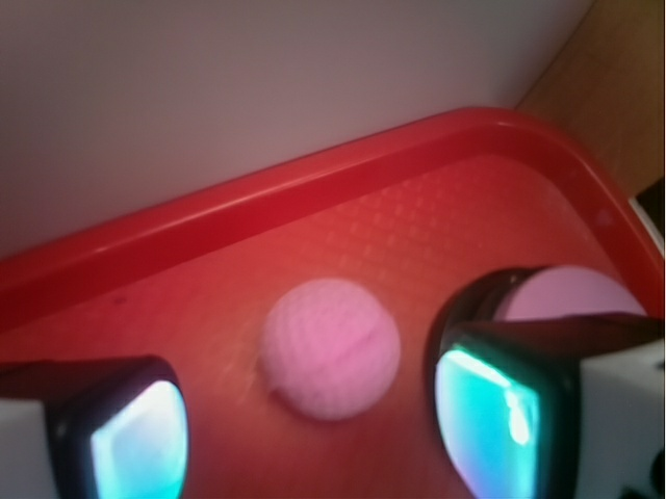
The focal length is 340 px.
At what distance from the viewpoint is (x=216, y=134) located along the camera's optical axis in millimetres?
120

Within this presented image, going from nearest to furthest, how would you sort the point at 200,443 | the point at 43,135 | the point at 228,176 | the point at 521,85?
the point at 43,135 < the point at 200,443 < the point at 228,176 < the point at 521,85

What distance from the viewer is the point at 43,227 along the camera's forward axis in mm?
115

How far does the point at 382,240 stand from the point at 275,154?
5.8cm

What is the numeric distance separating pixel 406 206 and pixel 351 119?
0.150ft

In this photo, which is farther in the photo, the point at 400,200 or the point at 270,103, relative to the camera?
the point at 400,200

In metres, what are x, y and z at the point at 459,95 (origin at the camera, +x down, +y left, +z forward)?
(-0.076, -0.069, 0.160)

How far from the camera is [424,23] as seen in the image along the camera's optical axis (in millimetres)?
120

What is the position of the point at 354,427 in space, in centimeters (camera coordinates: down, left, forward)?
(6.1, -1.3, 11.8)

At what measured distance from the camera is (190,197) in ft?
0.443

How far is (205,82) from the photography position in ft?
0.337

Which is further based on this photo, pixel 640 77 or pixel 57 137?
pixel 640 77

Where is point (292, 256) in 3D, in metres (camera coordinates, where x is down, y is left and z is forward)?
(0.001, 0.010, 0.142)

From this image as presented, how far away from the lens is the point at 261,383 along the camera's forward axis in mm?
122

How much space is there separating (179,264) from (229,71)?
2.94 inches

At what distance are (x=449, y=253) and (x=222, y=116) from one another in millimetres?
107

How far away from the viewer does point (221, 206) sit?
134 millimetres

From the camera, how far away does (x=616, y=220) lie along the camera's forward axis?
0.505 ft

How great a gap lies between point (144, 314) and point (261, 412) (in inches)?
2.24

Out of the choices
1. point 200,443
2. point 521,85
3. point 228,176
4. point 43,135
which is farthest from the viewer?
point 521,85

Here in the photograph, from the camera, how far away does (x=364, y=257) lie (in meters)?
0.145

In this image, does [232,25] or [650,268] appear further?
[650,268]

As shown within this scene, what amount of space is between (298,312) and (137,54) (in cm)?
8.3
